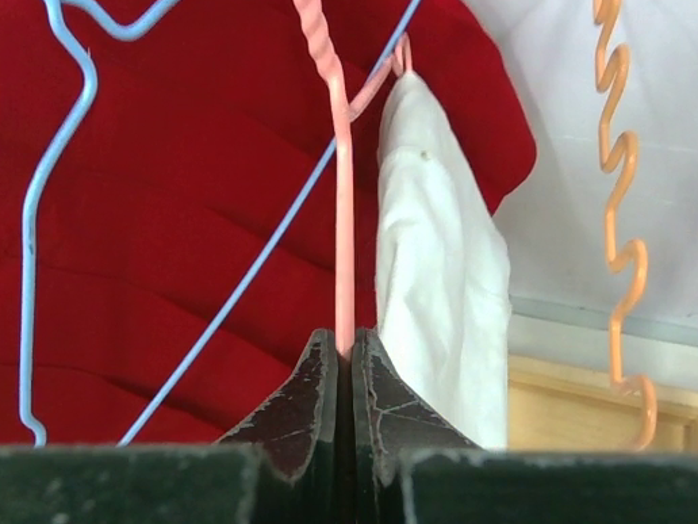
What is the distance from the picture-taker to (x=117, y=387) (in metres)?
0.269

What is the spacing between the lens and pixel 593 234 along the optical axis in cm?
53.1

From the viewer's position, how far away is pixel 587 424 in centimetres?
55.6

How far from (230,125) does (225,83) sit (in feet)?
0.064

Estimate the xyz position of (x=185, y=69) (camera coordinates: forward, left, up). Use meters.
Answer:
(0.239, 0.066, 0.078)

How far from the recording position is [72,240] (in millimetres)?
226

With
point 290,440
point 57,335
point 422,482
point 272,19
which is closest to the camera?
point 422,482

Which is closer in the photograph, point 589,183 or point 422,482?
point 422,482

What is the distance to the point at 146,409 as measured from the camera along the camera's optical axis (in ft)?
0.955

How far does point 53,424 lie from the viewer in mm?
244

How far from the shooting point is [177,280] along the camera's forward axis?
0.918 ft

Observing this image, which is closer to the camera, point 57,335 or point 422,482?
point 422,482

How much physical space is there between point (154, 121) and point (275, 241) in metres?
0.105

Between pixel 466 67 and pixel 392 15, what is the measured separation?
65 mm

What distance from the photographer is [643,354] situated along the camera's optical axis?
1.941 ft

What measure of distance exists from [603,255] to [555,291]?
0.085 m

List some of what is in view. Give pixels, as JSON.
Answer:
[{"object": "pink hanger", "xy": [345, 220]}, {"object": "white skirt", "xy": [441, 274]}]

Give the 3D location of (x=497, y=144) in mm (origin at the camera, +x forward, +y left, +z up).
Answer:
(404, -102, 81)
